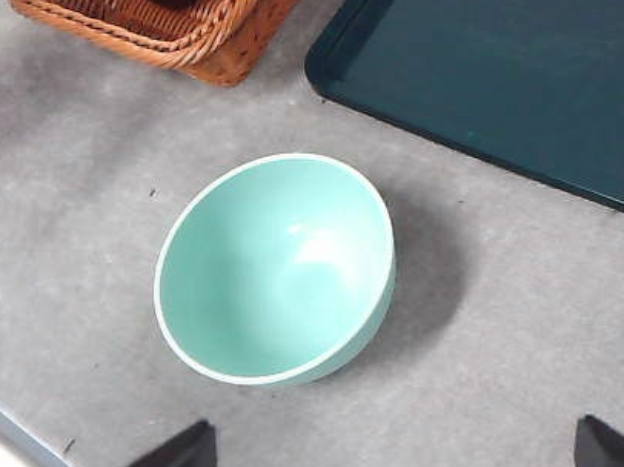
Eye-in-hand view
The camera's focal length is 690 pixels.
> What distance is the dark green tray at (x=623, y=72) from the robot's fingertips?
about 319 mm
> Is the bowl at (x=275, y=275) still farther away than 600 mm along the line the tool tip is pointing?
no
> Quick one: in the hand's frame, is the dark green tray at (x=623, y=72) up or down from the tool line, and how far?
up 37 mm
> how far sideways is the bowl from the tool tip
left 66 mm
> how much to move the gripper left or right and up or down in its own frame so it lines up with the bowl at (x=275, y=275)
left 66 mm, then down 66 mm
